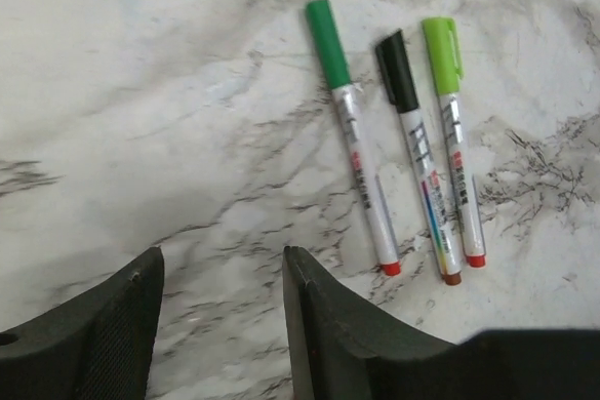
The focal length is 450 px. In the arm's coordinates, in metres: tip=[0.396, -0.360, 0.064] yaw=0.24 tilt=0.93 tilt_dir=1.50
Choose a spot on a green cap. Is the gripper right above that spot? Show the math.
Green cap: at (438, 27)
Where the gripper would land: (183, 242)
Error right in the image: about 0.135 m
Error up in the image: about 0.109 m
Image right, in the arm's axes = (cos(yaw), sin(yaw)) = (cos(0.24), sin(0.24)) = (0.971, 0.238)
Image up, in the arm's axes = (-sin(yaw), cos(yaw)) = (-0.238, 0.971)
Move = error right * image right + error up * image up = 0.135 * (0.971, 0.238) + 0.109 * (-0.238, 0.971) = (0.105, 0.138) m
Target = tip + move = (0.396, -0.360) + (0.105, 0.138) = (0.501, -0.222) m
Distance to move = sqrt(0.105^2 + 0.138^2) = 0.173 m
Lined up (within 0.02 m)? 0.173 >= 0.02, so no
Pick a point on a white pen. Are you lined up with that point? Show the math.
White pen: at (444, 56)
Where the gripper would land: (183, 242)
Error right in the image: about 0.139 m
Error up in the image: about 0.094 m
Image right, in the arm's axes = (cos(yaw), sin(yaw)) = (cos(0.24), sin(0.24)) = (0.971, 0.238)
Image up, in the arm's axes = (-sin(yaw), cos(yaw)) = (-0.238, 0.971)
Move = error right * image right + error up * image up = 0.139 * (0.971, 0.238) + 0.094 * (-0.238, 0.971) = (0.113, 0.124) m
Target = tip + move = (0.396, -0.360) + (0.113, 0.124) = (0.509, -0.236) m
Distance to move = sqrt(0.113^2 + 0.124^2) = 0.168 m
Lined up (within 0.02 m)? 0.168 >= 0.02, so no
